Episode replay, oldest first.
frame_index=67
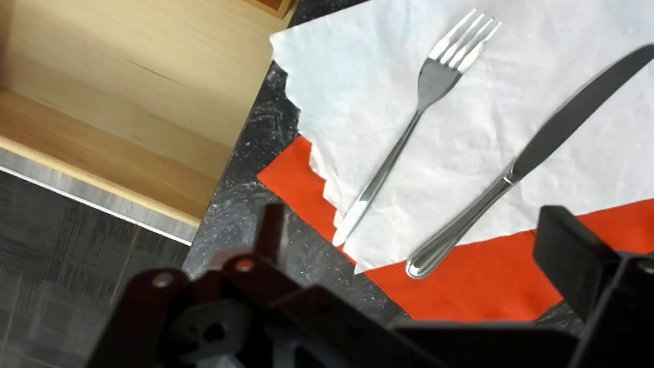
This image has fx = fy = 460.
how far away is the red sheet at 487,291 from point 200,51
The real-world distance between point 200,51 and the red sheet at 487,291 is approximately 34.5 cm.
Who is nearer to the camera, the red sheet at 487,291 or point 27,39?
Of the red sheet at 487,291 and point 27,39, the one in front from the camera's view is the red sheet at 487,291.
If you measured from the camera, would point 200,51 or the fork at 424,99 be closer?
Depth-wise, of point 200,51 and the fork at 424,99, the nearer is the fork at 424,99.
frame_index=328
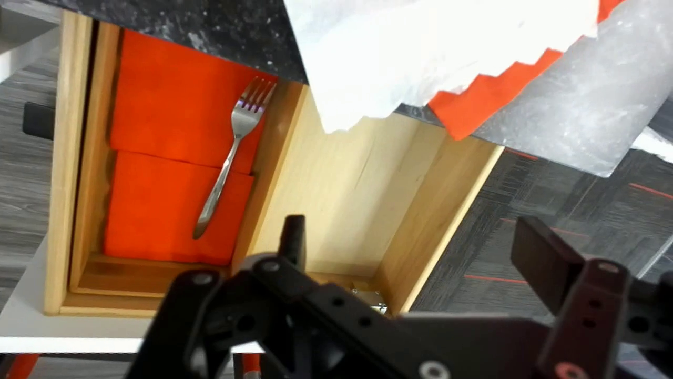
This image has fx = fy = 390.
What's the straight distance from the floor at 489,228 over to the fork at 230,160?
Taking depth into account, the floor at 489,228 and the fork at 230,160 are 155.0 cm apart.
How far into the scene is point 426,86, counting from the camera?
Along the camera's viewing axis, point 426,86 is 24.8 cm out.
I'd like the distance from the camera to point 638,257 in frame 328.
Point 638,257 in frame 328 sits 218.6 cm from the camera.
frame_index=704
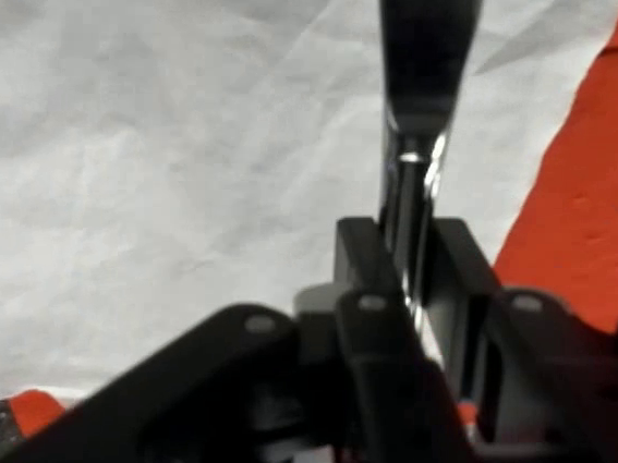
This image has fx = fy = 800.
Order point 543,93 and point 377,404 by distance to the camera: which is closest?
Looking at point 543,93 and point 377,404, the camera sits closer to point 377,404.
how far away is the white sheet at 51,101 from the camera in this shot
Seen from the camera, the white sheet at 51,101 lies at a depth of 18.6 cm.
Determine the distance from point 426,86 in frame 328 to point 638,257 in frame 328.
The direct distance between point 426,86 in frame 328 and point 638,257 in frame 328 works out to 257.4 cm.
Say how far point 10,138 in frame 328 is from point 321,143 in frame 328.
The segment joining point 10,138 in frame 328 and point 321,143 in frame 328 has a length of 100.7 cm.
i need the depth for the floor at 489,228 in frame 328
The distance from the camera to the floor at 489,228 in frame 328 comes out to 171.3 cm.
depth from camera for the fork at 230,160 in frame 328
The camera sees the fork at 230,160 in frame 328 at a depth of 38.6 cm.
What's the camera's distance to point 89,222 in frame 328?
The distance from the camera to point 89,222 in frame 328 comes out to 35.5 cm.
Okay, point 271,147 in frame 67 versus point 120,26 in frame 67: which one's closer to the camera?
Checking point 271,147 in frame 67 against point 120,26 in frame 67, the one with less depth is point 271,147 in frame 67.
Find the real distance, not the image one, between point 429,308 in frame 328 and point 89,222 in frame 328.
From point 429,308 in frame 328 to point 89,222 in frame 328 it is 173.7 cm.
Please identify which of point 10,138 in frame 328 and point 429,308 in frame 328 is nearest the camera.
When point 10,138 in frame 328 and point 429,308 in frame 328 are compared by distance to the camera, the closer is point 10,138 in frame 328.
